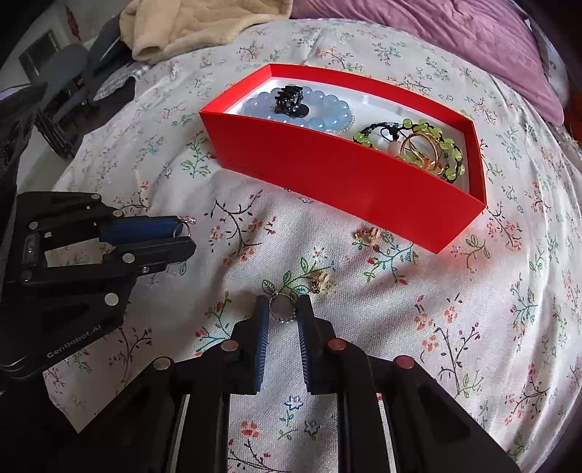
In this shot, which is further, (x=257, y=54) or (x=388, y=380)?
(x=257, y=54)

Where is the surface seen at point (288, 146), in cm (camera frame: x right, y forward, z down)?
(0.2, 11.8, -5.7)

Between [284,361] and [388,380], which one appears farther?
[284,361]

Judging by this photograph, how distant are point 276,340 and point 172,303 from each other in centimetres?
7.1

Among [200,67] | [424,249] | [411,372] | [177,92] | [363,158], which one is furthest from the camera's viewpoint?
[200,67]

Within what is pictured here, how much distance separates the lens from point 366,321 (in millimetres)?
111

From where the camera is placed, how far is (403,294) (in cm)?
11.3

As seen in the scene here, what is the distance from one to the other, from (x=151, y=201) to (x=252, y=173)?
9.1 cm

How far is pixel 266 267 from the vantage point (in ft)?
0.43

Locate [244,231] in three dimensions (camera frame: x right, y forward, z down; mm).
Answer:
(-26, 145, -9)

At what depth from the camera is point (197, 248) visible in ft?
0.48

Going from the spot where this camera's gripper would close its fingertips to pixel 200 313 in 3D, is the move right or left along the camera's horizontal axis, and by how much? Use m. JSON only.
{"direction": "left", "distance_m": 0.052}

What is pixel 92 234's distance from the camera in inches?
4.33

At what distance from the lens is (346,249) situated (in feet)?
0.43

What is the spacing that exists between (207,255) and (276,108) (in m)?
0.11

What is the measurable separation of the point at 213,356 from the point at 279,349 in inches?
2.06

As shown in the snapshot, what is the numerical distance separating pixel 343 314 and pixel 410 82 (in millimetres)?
297

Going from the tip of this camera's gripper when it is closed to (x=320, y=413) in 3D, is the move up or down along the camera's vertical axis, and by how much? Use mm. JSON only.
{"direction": "down", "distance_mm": 52}

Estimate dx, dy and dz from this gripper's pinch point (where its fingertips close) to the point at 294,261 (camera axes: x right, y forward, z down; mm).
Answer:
(5, 3, -27)

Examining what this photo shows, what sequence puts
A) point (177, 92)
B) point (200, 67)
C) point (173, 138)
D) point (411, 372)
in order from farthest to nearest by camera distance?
point (200, 67)
point (177, 92)
point (173, 138)
point (411, 372)

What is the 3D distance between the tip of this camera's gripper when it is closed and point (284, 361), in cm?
3.2

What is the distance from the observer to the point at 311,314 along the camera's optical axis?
0.321 ft

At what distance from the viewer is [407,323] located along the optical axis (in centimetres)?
10.5

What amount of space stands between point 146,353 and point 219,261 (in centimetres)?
8.2

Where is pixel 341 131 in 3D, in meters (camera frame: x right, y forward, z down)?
(0.037, 0.130, -0.075)

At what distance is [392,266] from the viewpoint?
0.401 ft

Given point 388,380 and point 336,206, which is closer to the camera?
point 388,380
